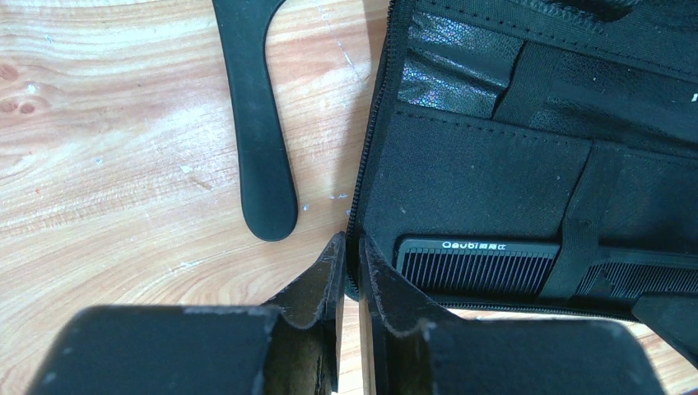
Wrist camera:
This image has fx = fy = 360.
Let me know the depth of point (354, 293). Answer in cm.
about 15.7 cm
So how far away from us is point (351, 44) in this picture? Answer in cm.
about 12.9 cm
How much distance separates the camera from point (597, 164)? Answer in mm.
about 159 mm
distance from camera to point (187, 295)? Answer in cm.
about 14.9 cm
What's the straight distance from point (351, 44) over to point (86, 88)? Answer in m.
about 0.091 m
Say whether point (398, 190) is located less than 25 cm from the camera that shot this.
yes
